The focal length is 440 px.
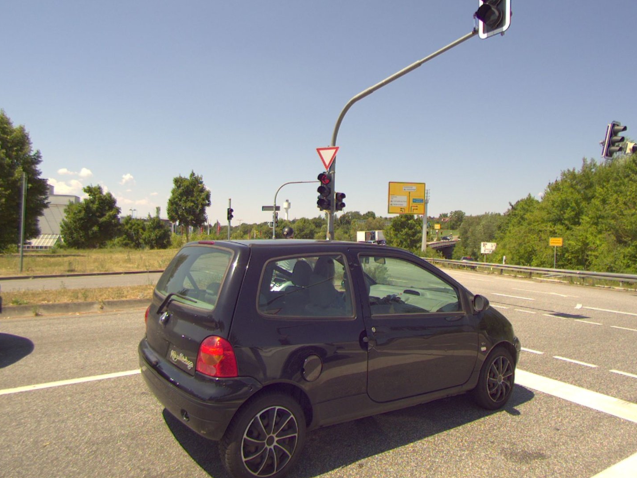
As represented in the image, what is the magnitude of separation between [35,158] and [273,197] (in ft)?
52.3

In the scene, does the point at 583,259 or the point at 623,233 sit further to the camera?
the point at 583,259

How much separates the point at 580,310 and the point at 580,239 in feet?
97.0

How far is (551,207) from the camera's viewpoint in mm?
41724

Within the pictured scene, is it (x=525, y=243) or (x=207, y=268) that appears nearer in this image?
(x=207, y=268)

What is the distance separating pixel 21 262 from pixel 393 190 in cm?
4002

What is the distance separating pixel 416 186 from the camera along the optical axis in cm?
5017

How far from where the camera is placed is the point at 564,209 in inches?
1566

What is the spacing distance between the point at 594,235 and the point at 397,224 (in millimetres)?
28057

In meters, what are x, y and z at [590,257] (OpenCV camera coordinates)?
(20.67, 1.38, 34.06)

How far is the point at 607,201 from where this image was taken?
3281 cm

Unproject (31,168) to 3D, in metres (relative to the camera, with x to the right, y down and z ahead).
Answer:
(-15.50, -3.63, 22.93)

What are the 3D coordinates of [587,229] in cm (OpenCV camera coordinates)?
(2212, -72, 3687)

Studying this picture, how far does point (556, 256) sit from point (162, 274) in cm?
4046

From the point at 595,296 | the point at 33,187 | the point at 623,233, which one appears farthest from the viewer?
the point at 623,233

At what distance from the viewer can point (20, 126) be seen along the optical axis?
22946 millimetres

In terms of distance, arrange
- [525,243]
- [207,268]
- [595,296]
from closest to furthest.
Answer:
1. [207,268]
2. [595,296]
3. [525,243]

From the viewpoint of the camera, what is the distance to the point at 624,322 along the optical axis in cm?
905

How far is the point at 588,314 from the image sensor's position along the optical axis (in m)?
9.99

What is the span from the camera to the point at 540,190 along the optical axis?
48.8 metres

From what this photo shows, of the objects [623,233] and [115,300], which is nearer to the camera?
[115,300]

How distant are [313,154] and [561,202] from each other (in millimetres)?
34991

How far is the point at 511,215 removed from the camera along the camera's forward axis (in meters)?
68.5
